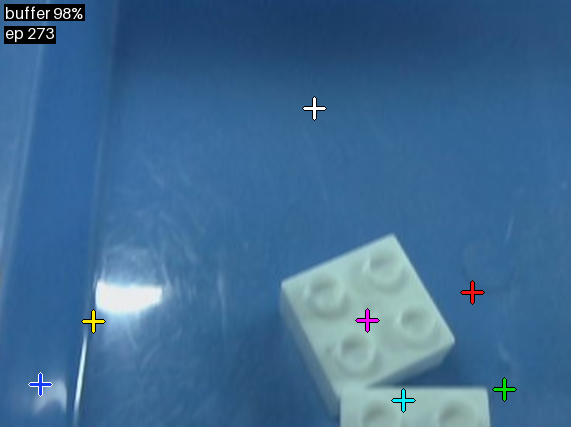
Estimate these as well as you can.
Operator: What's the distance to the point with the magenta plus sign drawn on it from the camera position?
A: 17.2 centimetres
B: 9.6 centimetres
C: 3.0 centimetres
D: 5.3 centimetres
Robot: A
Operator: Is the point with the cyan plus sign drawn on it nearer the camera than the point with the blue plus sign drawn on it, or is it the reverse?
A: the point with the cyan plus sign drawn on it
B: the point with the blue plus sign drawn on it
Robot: A
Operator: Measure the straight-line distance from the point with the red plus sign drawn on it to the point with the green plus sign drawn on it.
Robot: 2.8 centimetres
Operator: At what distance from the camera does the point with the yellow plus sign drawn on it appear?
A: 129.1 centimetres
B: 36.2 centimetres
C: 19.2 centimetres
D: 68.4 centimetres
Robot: C
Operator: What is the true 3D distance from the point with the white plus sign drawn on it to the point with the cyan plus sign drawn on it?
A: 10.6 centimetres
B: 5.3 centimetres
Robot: A
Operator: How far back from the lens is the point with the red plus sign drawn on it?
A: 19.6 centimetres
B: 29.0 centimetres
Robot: A
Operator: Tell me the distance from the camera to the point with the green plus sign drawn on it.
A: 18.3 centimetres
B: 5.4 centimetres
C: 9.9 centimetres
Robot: A
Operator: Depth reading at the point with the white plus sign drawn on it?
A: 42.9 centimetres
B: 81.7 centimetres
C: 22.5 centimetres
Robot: C
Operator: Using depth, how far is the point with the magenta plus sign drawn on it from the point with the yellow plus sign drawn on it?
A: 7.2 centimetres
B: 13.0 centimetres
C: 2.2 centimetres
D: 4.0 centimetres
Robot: A
